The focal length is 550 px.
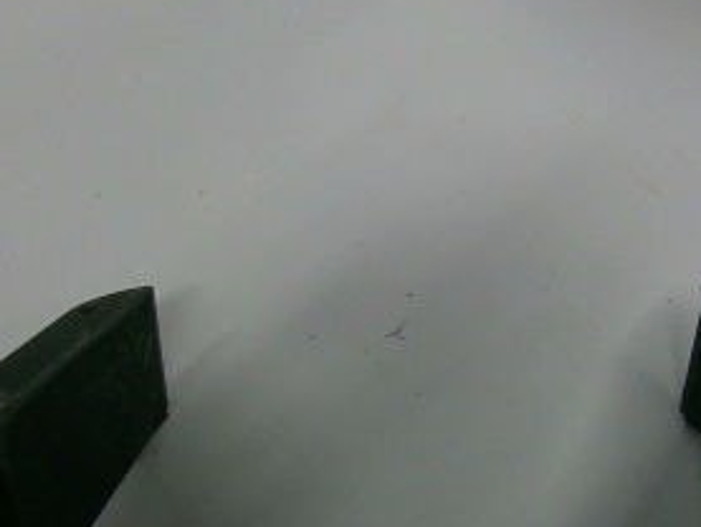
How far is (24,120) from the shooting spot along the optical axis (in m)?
0.133

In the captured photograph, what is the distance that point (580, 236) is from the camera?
11.2 cm

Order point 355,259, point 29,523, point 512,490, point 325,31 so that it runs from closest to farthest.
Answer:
point 29,523 < point 512,490 < point 355,259 < point 325,31

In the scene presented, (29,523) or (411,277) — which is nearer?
(29,523)

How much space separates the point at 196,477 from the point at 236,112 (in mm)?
81

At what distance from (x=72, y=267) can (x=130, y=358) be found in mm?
48

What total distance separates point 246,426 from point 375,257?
4.1cm

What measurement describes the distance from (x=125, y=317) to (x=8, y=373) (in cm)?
1.6

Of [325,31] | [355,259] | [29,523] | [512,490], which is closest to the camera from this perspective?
[29,523]

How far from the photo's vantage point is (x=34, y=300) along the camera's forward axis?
111 millimetres

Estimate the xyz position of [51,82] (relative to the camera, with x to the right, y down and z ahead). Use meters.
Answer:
(-0.073, -0.044, 0.138)

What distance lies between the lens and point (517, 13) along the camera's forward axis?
0.469 feet

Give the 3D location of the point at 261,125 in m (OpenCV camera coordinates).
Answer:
(-0.020, -0.032, 0.129)

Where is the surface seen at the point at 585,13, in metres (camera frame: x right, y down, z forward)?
(0.062, -0.066, 0.142)

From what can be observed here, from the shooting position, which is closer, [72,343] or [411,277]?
[72,343]

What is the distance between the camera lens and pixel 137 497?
0.093 metres

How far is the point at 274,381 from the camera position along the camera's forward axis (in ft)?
0.334

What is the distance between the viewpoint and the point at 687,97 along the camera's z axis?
0.128 m

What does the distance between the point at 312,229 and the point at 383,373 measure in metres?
0.034

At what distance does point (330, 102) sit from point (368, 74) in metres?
0.013

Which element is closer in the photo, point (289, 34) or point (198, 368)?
point (198, 368)

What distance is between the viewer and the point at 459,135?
0.126m

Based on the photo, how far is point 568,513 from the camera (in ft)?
0.292
